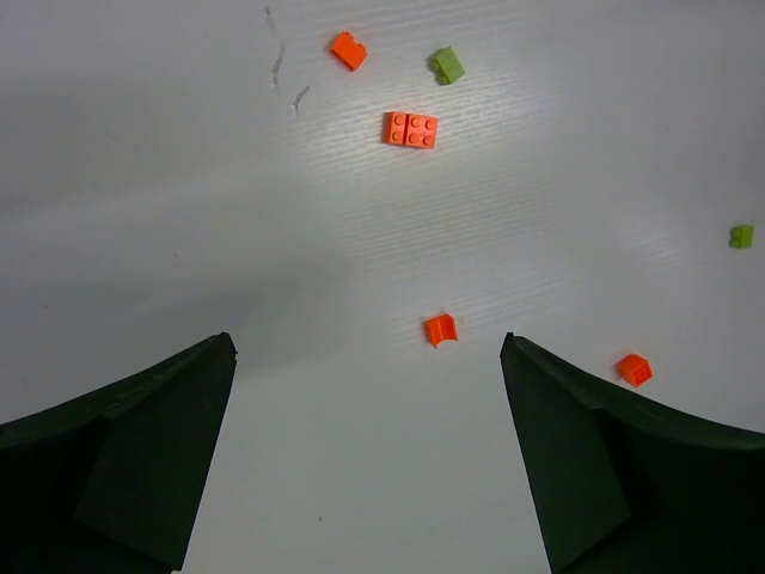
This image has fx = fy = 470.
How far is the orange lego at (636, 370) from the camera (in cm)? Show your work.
Physical size ≈ 2.2 cm
Endpoints: (625, 359), (647, 381)
Size in the image = √((647 - 625)² + (381 - 359)²) = 31 px
Distance from the camera = focal length · physical size / size in the image = 470 · 2.2 / 31 = 33.4 cm
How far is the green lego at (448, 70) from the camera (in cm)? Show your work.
Physical size ≈ 1.6 cm
Endpoints: (438, 52), (454, 80)
Size in the image = √((454 - 438)² + (80 - 52)²) = 32 px
Distance from the camera = focal length · physical size / size in the image = 470 · 1.6 / 32 = 23.5 cm
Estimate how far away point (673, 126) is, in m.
0.297
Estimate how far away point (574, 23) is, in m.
0.259
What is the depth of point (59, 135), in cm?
20.9
